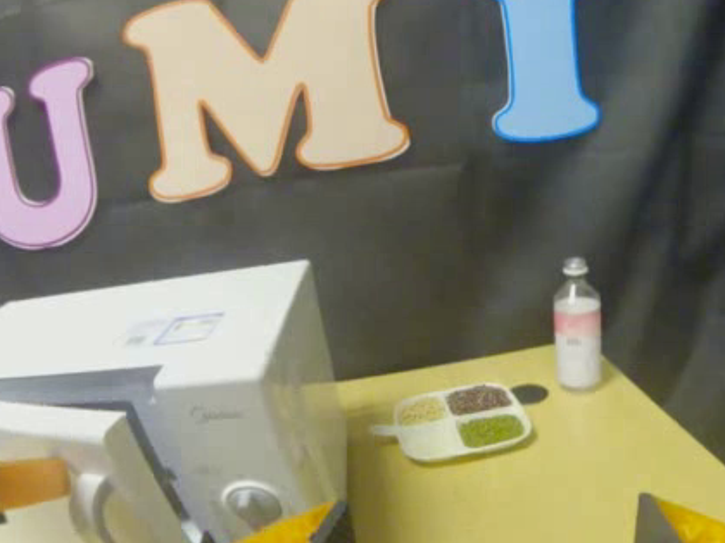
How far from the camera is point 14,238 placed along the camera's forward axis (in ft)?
2.585

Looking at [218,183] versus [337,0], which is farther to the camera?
[218,183]

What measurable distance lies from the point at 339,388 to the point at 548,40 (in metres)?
0.646

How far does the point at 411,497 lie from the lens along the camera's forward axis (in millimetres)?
532

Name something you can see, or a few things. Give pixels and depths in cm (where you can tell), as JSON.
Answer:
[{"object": "curved handle", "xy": [119, 530]}, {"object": "small white dish", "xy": [463, 421], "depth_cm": 64.1}, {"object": "small bottle", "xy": [577, 324], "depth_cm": 64.1}, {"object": "microwave", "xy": [192, 371], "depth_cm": 35.9}]

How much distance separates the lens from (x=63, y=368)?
0.392 metres

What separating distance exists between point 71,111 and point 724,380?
46.98 inches

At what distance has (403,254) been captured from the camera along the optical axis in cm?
78.2

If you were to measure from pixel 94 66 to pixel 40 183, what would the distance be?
0.714 ft

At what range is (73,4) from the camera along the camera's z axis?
26.57 inches

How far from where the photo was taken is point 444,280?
2.606ft

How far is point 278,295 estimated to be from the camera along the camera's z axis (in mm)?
505

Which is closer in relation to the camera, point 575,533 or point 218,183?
point 575,533

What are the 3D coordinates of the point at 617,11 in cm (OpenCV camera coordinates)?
(34.5, -43.7, 65.9)

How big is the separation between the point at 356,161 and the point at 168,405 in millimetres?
492

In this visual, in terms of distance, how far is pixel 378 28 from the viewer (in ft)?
2.246

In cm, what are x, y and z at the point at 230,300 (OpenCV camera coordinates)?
(-12.4, 3.0, 50.7)

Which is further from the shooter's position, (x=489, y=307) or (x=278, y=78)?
(x=489, y=307)
